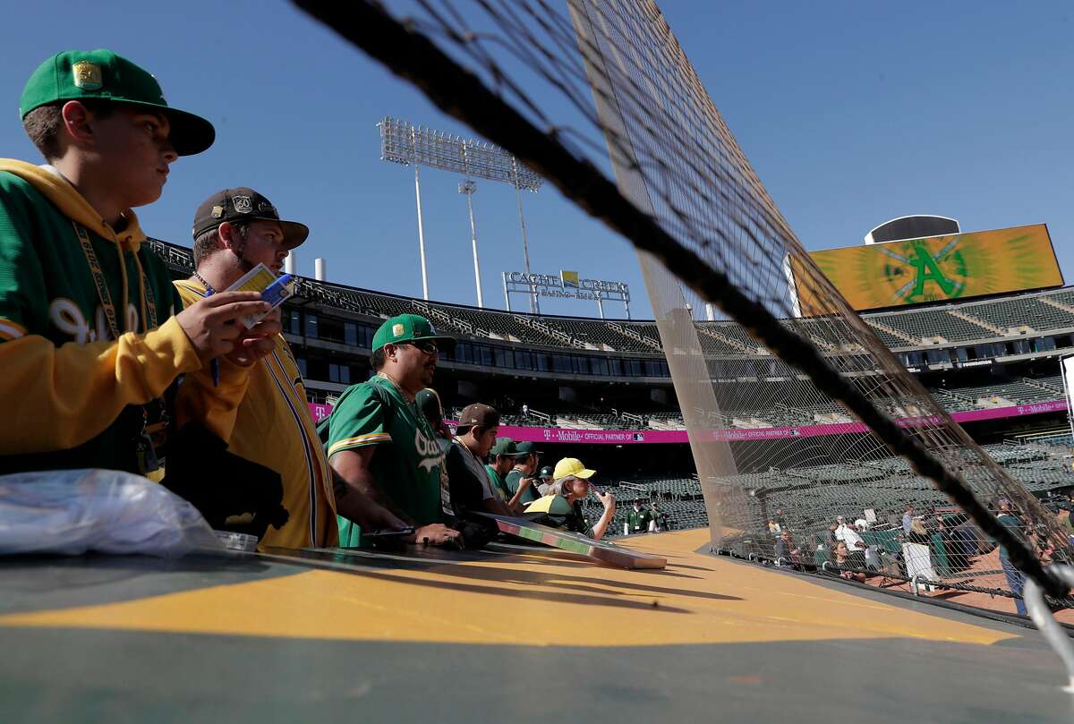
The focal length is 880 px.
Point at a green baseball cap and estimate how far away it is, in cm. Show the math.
Pixel: (115, 89)
Endpoints: (38, 68), (214, 130)
Size in pixels = √((214 - 38)² + (130 - 68)²) = 187 px
Physical size ≈ 26.9 cm
Distance = focal length × physical size / size in pixels = 880 × 26.9 / 187 = 126.6 cm
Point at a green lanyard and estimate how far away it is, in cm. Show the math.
Pixel: (108, 307)
Endpoints: (79, 224), (156, 468)
Size in pixels = √((156 - 79)² + (468 - 224)²) = 256 px
Physical size ≈ 37.4 cm
Distance = focal length × physical size / size in pixels = 880 × 37.4 / 256 = 128.6 cm
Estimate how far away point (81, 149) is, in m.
1.271
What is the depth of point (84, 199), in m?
1.261
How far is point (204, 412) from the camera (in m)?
1.353
